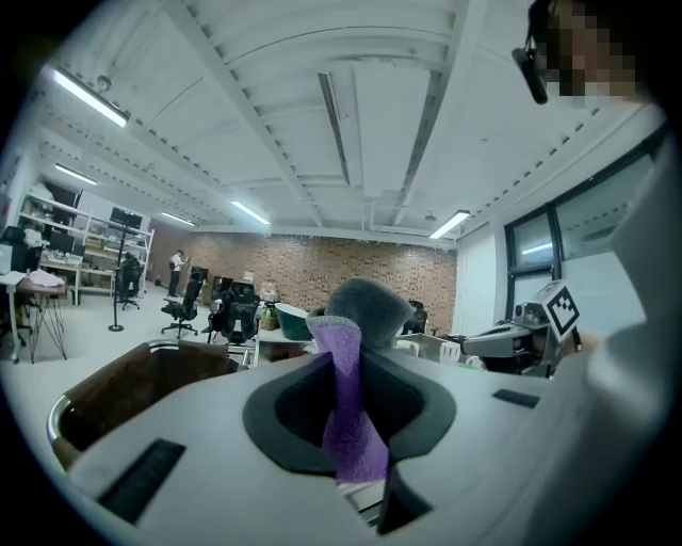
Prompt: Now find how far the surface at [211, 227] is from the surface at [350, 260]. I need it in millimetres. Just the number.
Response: 4355

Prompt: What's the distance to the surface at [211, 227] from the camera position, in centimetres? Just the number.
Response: 407.4

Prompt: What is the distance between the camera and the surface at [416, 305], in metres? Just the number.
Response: 2.446

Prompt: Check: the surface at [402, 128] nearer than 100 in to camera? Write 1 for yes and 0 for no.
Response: 1

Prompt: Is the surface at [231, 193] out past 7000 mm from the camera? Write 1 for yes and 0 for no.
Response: 0

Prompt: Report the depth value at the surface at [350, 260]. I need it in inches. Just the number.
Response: 148.8

